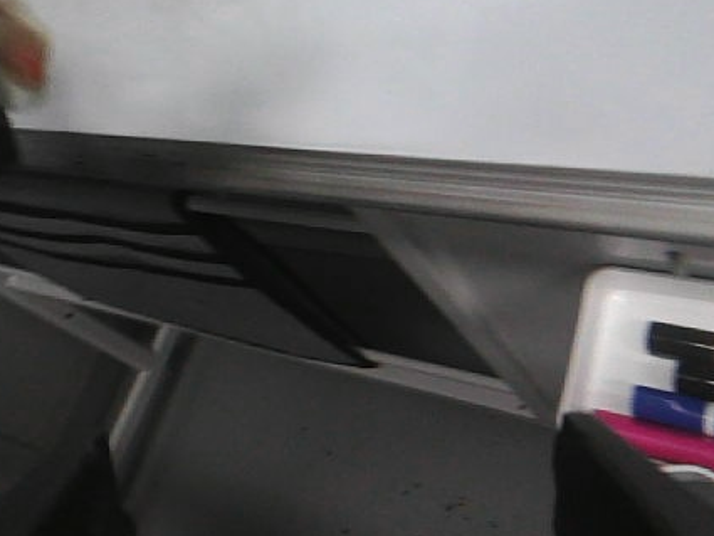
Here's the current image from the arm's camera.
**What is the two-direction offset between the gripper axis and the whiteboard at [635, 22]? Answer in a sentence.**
The offset is 0.084 meters to the right and 0.052 meters up.

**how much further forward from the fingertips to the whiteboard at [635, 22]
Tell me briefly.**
Estimated 0.132 meters.

